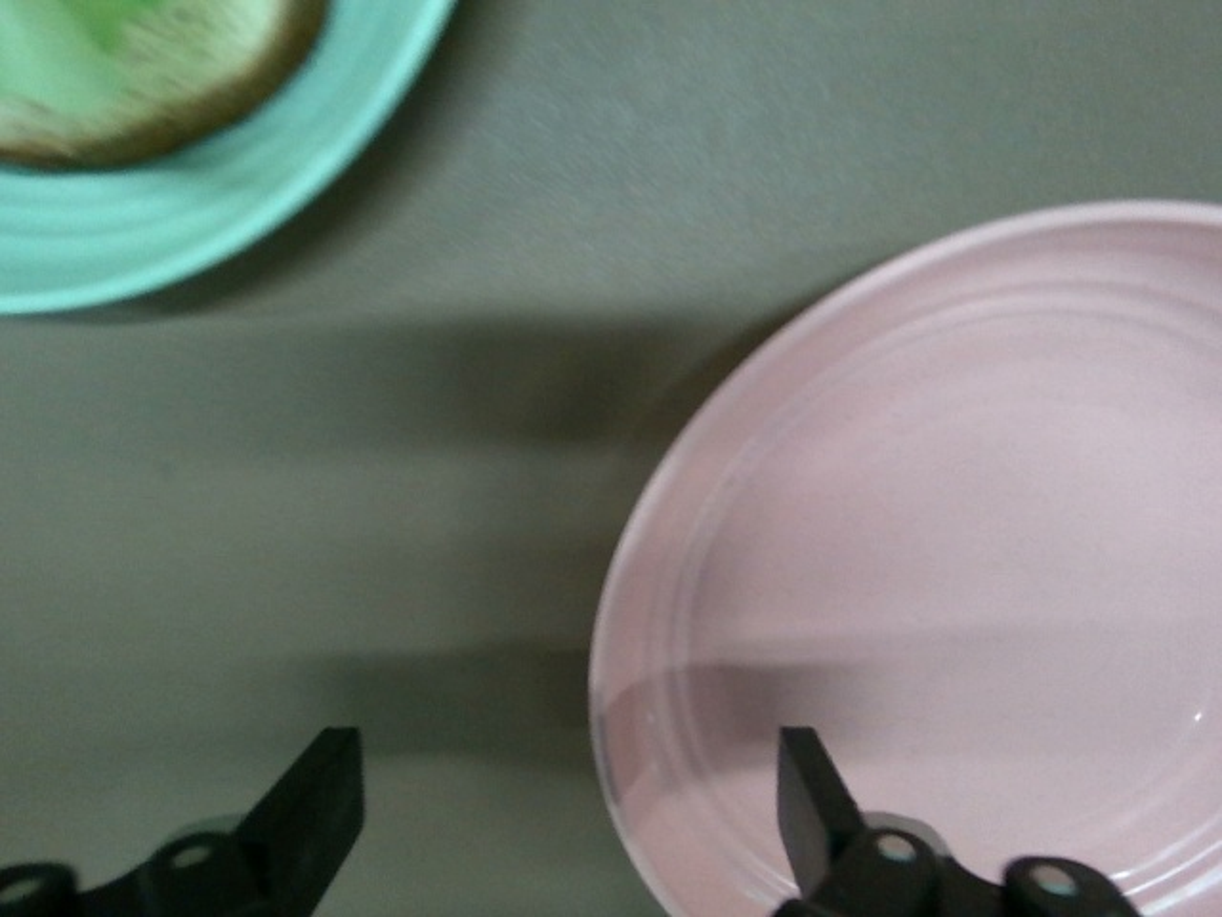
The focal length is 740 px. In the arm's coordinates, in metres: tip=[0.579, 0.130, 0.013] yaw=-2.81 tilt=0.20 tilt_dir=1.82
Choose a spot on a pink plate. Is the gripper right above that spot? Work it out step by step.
Pink plate: at (927, 543)
Going straight down, the gripper lands at: (576, 696)
Error right in the image ~ 0.082 m
Error up in the image ~ 0.039 m
Image right, in the arm's axes = (cos(yaw), sin(yaw)) = (cos(-2.81), sin(-2.81)) = (-0.946, -0.326)
Image up, in the arm's axes = (-sin(yaw), cos(yaw)) = (0.326, -0.946)
Move = error right * image right + error up * image up = 0.082 * (-0.946, -0.326) + 0.039 * (0.326, -0.946) = (-0.065, -0.064) m
Target = tip + move = (0.579, 0.130) + (-0.065, -0.064) = (0.514, 0.066) m
Length of the move = sqrt((-0.065)**2 + (-0.064)**2) = 0.091 m
Lined up (within 0.02 m)? 0.091 >= 0.02, so no
